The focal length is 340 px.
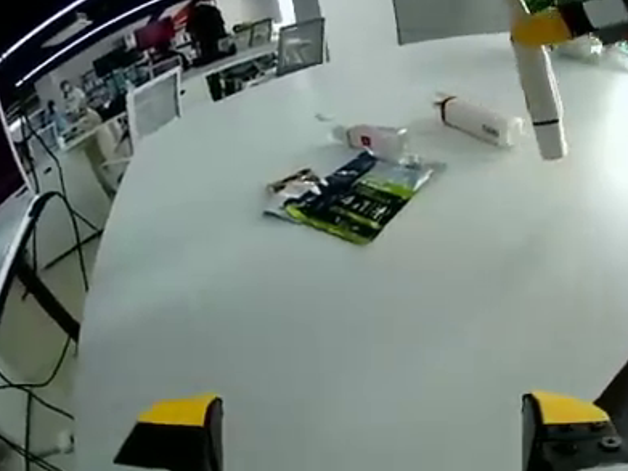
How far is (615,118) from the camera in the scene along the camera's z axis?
1.253ft

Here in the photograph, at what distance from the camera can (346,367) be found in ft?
0.712

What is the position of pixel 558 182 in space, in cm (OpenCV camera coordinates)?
(26.4, -6.1, 29.8)

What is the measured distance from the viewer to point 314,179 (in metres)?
0.422

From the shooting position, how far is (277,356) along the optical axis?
9.47 inches

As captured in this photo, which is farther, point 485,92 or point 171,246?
point 485,92

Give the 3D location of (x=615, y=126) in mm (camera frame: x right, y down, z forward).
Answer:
(474, -187, 362)

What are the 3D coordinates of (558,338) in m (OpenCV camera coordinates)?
(0.162, 0.070, 0.177)

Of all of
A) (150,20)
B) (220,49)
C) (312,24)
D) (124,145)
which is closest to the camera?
(312,24)

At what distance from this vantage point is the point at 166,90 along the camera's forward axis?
5.316 feet

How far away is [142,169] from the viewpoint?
71.8 centimetres

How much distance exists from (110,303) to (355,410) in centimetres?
32.3

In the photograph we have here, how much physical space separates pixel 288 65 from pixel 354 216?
6.978 ft

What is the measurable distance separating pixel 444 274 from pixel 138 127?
5.617 ft

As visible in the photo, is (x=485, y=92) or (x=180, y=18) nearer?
(x=485, y=92)

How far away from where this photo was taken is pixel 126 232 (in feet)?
1.591

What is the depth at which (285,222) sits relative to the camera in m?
0.370

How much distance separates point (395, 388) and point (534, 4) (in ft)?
3.833

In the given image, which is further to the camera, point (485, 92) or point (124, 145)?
point (124, 145)

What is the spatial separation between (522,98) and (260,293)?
556 mm

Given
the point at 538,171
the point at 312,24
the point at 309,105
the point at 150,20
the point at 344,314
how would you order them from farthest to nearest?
the point at 150,20 > the point at 312,24 > the point at 309,105 > the point at 538,171 > the point at 344,314

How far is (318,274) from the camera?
295 millimetres

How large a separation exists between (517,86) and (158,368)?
0.759 meters
